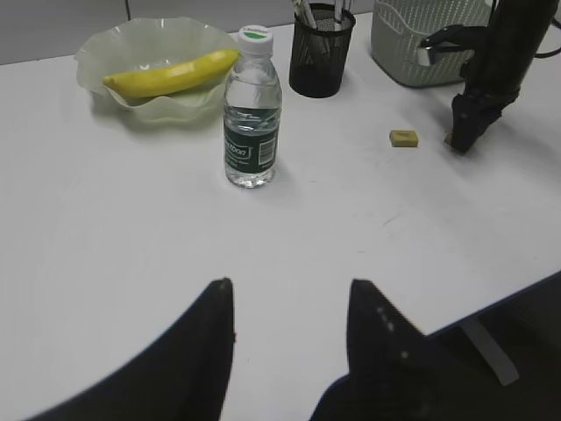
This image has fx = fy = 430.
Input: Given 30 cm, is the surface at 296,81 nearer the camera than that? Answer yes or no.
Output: No
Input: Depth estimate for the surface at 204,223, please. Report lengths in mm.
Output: Roughly 454 mm from the viewpoint.
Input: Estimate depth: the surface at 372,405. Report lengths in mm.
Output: Approximately 92 mm.
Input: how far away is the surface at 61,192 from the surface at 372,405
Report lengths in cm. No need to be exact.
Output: Approximately 46 cm.
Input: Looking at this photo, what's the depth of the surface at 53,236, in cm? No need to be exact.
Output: Depth: 43 cm.
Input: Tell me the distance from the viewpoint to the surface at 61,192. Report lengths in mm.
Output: Roughly 467 mm.
